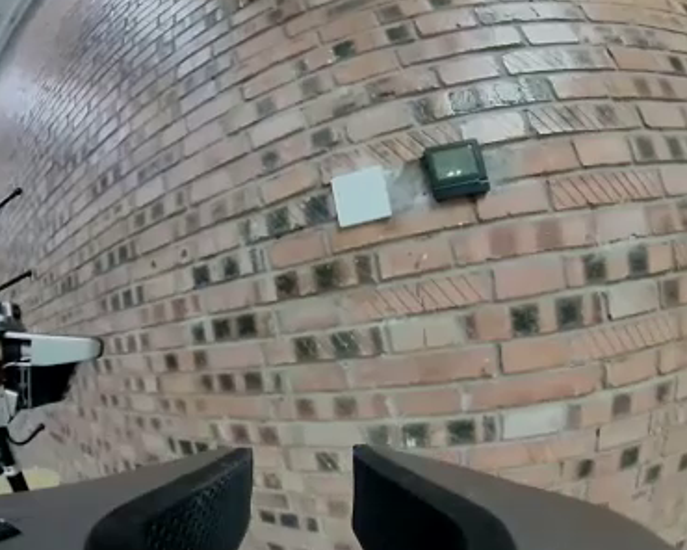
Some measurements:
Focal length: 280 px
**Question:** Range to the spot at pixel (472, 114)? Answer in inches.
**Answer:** 17.7 in

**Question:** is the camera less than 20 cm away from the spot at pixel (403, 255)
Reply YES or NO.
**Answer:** NO

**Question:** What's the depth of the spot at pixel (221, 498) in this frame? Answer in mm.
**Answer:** 69 mm

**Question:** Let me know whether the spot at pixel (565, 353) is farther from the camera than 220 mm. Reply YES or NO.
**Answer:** YES

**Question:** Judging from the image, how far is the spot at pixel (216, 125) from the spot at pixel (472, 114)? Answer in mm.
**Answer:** 520 mm

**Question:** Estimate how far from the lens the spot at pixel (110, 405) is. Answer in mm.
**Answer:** 679 mm

